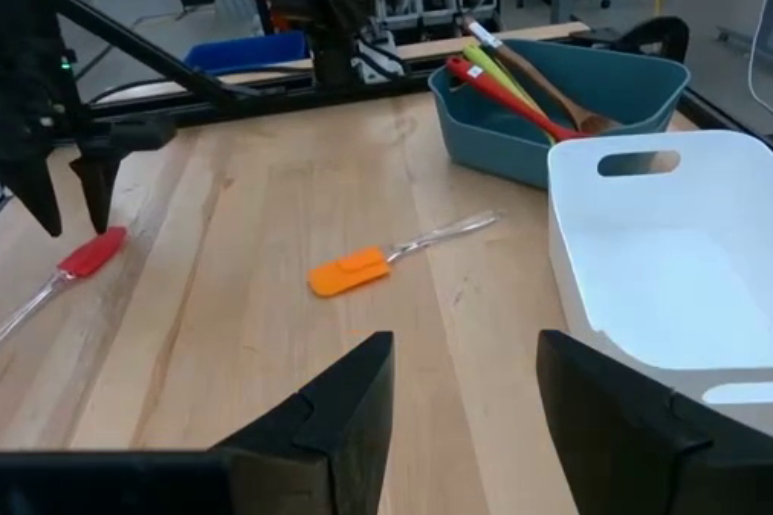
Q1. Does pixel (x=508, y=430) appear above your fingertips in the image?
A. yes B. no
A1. B

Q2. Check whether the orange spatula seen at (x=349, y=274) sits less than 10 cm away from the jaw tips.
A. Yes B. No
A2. B

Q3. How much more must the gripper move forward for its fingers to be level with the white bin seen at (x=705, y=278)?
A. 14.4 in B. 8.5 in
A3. B

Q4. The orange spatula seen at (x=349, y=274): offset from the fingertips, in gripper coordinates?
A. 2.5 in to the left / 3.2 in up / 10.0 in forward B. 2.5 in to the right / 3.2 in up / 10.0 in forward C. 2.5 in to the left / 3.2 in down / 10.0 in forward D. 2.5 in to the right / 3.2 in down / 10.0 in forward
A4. C

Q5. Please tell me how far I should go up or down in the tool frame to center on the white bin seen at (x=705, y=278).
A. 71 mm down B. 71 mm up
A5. A

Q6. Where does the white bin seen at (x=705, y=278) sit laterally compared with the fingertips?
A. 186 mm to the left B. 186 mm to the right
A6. B

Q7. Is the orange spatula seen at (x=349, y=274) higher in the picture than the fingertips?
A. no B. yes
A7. B

